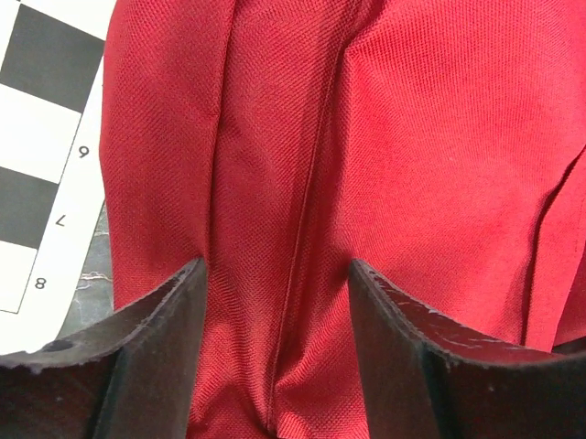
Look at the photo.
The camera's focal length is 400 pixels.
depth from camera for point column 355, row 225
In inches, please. 6in.
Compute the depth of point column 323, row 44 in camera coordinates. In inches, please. 5in.
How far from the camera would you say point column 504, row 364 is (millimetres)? 47mm.
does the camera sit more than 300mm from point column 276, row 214 No.
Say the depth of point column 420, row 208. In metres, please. 0.16m.
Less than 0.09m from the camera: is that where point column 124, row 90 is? No.
